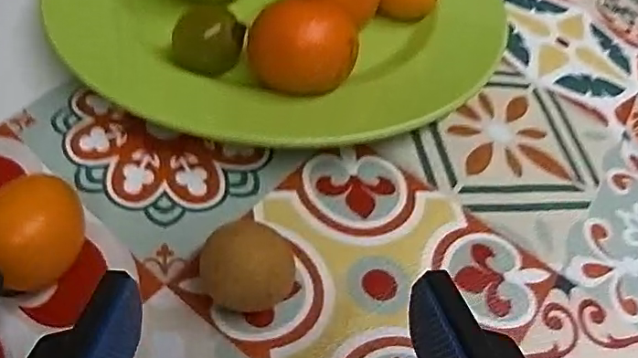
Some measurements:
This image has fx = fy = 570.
Q: To tow the loose brown fruit at column 247, row 266 farther from the loose orange at column 30, row 232, which way should the robot drag it, left or right?
A: right
Q: If the picture were mirrored vertically, on which side of the loose orange at column 30, row 232 would the loose brown fruit at column 247, row 266 show up, left or right?
A: right
Q: If x were measured leftward from the right edge, which of the green plate at column 103, row 49 and the image centre would have the higher x, the centre or the object?
A: the object
